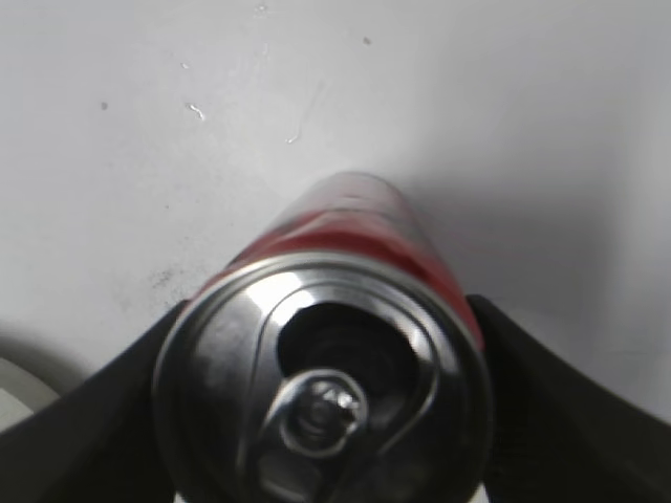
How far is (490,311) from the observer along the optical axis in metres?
0.110

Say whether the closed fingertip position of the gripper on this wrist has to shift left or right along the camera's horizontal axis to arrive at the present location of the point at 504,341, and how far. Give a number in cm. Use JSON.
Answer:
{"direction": "right", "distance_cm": 3.3}

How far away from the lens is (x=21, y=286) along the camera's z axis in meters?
0.223

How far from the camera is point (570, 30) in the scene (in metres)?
0.189

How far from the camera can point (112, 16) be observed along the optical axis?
0.648 ft

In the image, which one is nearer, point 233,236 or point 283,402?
point 283,402

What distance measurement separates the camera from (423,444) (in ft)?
0.271

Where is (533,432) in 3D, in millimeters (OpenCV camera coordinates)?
(31, 32, 82)

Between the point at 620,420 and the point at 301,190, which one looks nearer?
the point at 620,420

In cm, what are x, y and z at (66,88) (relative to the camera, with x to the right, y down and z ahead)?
(-10.7, -5.7, 20.4)

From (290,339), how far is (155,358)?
26 mm

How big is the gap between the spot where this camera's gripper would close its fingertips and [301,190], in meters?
0.096

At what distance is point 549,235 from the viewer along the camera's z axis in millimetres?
205

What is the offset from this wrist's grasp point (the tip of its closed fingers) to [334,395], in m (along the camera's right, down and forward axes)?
(0.001, -0.001, -0.044)

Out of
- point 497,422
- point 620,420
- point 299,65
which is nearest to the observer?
point 620,420

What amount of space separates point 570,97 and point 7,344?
0.255m

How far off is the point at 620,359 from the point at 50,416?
212 mm

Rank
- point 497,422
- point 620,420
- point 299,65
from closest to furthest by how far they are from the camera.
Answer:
point 620,420, point 497,422, point 299,65

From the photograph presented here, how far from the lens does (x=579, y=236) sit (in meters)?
0.204

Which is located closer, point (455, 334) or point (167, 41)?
point (455, 334)

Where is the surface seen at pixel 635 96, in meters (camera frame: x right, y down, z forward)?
(0.111, -0.050, 0.192)

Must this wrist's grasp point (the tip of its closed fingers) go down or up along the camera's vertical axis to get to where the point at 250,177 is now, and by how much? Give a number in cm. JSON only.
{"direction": "up", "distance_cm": 4.8}

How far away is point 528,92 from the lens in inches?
7.65

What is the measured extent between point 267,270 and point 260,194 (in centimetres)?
13.1

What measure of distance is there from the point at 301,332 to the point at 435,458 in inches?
1.16

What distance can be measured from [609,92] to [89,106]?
199 millimetres

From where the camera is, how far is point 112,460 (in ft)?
0.224
